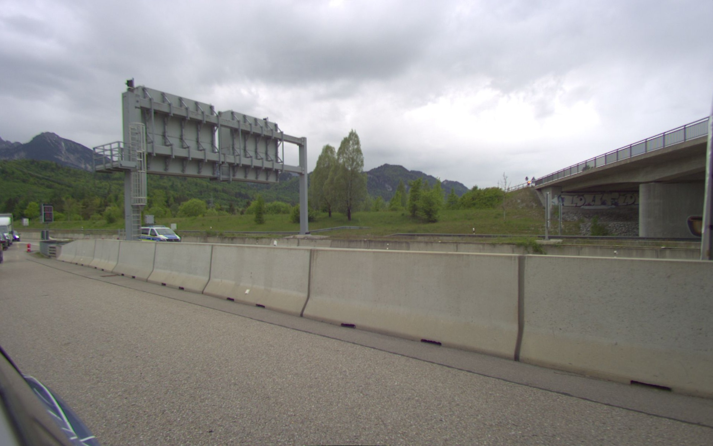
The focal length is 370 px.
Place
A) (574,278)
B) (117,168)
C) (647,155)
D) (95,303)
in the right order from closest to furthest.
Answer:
(574,278), (95,303), (117,168), (647,155)

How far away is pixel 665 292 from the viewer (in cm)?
344

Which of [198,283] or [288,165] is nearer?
[198,283]

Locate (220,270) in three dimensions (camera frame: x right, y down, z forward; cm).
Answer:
(-296, 108, 844)

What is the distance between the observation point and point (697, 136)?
25.6 m

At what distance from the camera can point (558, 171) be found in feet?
176

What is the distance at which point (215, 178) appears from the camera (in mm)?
26628

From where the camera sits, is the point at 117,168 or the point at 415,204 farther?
the point at 415,204

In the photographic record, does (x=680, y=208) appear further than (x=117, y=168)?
Yes

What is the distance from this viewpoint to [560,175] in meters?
52.5

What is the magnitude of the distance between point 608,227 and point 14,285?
5142 centimetres

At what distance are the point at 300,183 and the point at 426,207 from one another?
94.9ft

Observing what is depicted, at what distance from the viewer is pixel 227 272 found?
27.0 feet

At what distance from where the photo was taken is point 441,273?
15.9 ft

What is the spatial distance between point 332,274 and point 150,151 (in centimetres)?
1978

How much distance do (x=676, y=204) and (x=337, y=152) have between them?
1727 inches

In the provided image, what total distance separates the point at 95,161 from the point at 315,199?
47.3 m

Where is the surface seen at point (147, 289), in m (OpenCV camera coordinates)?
(-5.32, 1.72, 9.68)

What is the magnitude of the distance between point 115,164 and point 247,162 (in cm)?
948

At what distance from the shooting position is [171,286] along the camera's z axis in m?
9.73

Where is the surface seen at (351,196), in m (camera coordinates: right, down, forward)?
(0.12, -4.02, 59.60)

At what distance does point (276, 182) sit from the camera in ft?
102

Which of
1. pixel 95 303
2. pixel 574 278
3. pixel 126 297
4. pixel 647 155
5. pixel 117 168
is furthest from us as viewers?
pixel 647 155
